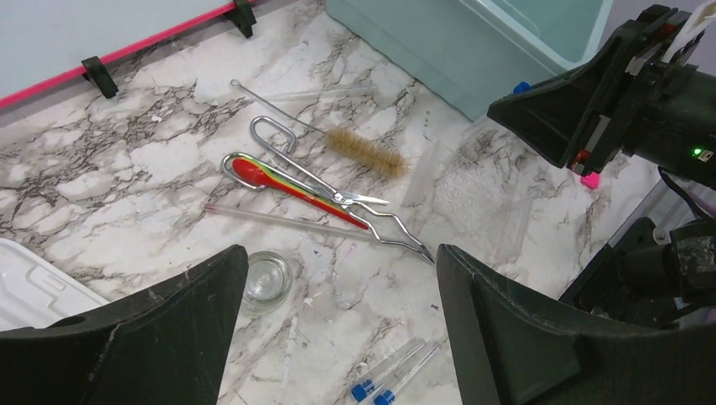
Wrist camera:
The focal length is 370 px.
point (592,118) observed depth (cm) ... 24.0
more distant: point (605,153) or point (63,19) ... point (63,19)
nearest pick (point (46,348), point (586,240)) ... point (46,348)
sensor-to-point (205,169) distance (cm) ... 34.2
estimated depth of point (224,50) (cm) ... 38.4
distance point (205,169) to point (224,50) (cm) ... 13.7
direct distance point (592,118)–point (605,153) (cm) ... 2.5
